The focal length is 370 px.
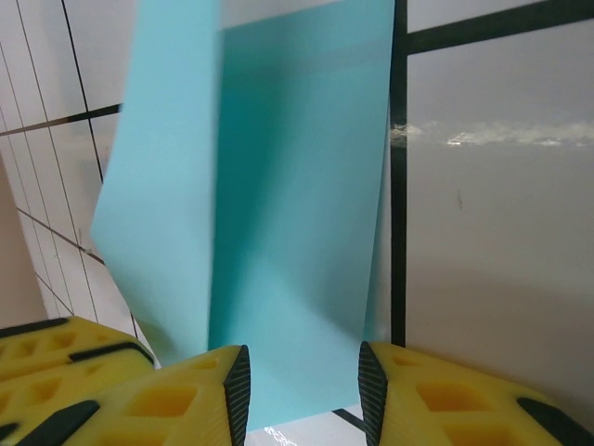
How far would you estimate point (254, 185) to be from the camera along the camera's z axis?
0.11m

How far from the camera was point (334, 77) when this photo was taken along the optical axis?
0.279ft

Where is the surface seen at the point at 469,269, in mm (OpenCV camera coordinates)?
(35, 9, 74)

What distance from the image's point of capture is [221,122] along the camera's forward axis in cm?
11.8

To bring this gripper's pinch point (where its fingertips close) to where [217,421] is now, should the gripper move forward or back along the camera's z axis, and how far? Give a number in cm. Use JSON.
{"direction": "back", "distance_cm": 2.6}

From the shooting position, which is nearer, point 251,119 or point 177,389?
point 177,389

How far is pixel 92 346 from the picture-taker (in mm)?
126

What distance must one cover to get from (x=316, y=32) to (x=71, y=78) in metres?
0.19

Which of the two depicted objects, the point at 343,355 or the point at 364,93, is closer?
the point at 364,93

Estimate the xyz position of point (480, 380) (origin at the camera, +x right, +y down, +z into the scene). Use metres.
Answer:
(0.035, 0.029, 0.069)

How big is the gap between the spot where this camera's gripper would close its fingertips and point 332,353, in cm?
1.6

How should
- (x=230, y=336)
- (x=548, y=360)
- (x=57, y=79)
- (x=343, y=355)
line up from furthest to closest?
1. (x=57, y=79)
2. (x=230, y=336)
3. (x=343, y=355)
4. (x=548, y=360)

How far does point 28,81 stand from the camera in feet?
0.96

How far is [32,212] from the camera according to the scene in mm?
438

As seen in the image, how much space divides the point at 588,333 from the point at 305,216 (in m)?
0.07

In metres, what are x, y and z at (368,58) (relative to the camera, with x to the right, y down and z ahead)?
(0.015, -0.036, 0.078)

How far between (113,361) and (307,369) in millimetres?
64

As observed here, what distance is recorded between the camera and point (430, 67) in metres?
0.07

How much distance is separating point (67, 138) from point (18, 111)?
152 millimetres

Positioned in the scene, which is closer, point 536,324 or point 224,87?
point 536,324

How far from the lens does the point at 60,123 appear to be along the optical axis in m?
0.26

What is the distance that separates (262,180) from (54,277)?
0.44 meters

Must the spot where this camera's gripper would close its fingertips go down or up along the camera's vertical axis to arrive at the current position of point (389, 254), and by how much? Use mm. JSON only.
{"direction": "up", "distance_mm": 28}

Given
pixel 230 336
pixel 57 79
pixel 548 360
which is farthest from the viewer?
pixel 57 79

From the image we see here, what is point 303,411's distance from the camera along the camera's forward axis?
4.85 inches

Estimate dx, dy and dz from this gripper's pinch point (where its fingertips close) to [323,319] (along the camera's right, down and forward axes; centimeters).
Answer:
(0.6, -0.8, 1.3)

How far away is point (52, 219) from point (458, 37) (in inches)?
15.92
